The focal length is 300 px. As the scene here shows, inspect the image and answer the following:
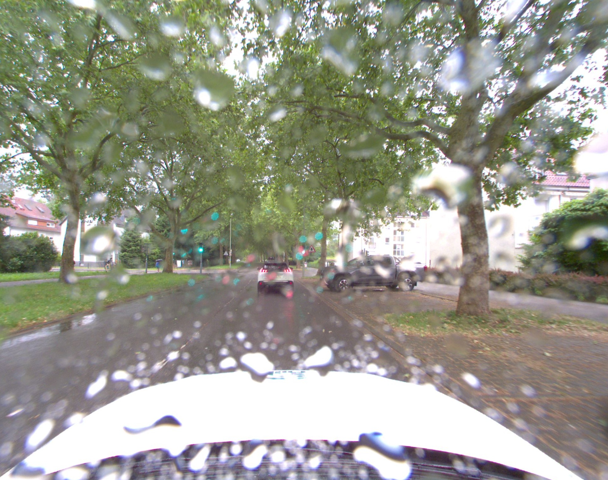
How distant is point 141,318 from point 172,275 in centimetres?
1723

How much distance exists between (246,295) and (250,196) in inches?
641

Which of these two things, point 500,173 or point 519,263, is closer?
point 500,173

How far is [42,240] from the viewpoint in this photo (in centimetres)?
2746

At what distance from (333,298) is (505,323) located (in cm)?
617

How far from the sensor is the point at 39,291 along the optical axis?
1062 centimetres

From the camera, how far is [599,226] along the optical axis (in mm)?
13196

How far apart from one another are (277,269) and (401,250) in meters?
46.2

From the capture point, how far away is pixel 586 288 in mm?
11610

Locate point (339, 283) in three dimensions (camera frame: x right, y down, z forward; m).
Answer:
(1.61, 2.07, 14.66)

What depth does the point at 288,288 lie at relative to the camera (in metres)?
14.1

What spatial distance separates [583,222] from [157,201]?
102ft

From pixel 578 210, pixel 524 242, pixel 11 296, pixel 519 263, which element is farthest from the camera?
pixel 519 263

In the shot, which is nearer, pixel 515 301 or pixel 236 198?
pixel 515 301

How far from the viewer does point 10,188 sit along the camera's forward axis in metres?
17.0

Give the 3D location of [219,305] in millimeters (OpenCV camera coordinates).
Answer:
(-2873, 2180, 9751)

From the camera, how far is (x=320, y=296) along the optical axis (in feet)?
43.1

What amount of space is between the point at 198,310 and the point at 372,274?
902 cm

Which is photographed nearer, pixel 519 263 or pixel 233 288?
pixel 233 288

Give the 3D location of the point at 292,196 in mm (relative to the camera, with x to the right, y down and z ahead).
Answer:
(-1348, -4316, 30824)

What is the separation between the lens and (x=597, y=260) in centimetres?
1637

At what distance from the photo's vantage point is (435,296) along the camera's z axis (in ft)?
42.4

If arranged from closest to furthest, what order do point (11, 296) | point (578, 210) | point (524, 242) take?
point (11, 296)
point (578, 210)
point (524, 242)
